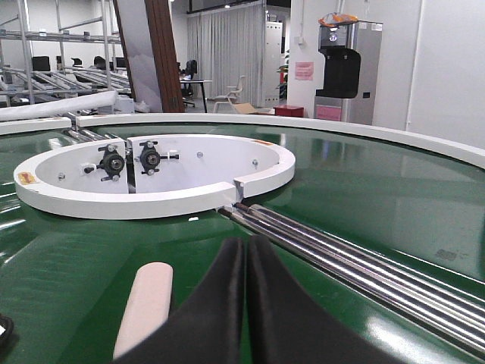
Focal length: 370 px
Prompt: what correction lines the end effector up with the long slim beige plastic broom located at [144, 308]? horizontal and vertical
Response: left by 8.3 centimetres, then down by 15.8 centimetres

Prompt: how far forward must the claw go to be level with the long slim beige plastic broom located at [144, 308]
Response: 16.0 centimetres

